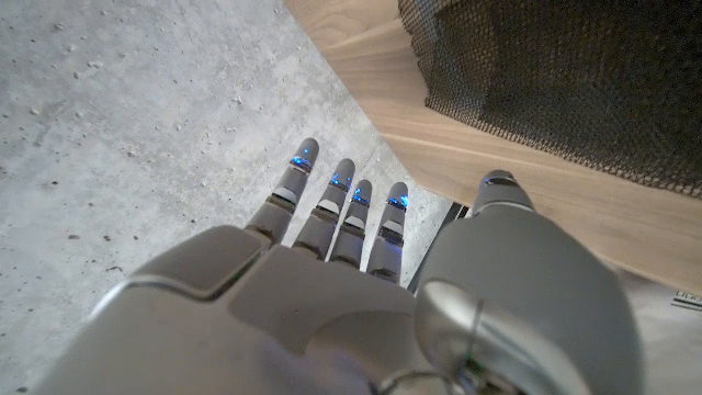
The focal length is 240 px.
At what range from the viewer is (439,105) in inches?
10.98

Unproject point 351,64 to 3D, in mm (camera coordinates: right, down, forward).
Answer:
(-5, -180, 335)

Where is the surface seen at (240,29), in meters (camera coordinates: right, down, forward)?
(-0.149, -0.212, 0.316)

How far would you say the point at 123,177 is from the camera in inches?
11.99

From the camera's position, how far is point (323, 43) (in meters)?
0.343

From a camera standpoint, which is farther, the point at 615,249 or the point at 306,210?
the point at 306,210

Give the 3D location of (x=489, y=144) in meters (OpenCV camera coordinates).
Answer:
(0.152, -0.065, 0.277)

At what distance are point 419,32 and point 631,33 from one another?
0.138 m

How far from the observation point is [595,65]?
151mm

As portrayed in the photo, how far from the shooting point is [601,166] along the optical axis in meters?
0.204

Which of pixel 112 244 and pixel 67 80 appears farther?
pixel 112 244

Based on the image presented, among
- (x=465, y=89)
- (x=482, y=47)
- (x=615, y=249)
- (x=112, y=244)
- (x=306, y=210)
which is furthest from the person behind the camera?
(x=306, y=210)

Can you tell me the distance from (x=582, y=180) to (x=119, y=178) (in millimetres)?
513

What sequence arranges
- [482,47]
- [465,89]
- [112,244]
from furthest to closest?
1. [112,244]
2. [465,89]
3. [482,47]

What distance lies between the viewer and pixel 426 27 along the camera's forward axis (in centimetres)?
20.9

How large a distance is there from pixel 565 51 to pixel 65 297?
56.6 cm

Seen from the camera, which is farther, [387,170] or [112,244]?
[387,170]

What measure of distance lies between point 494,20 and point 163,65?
0.348 m

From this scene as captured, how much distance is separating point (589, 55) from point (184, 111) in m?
0.400

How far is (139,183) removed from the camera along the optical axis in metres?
0.315

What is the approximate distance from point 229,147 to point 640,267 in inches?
20.83

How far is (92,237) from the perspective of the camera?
308mm

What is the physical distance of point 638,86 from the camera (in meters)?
0.146
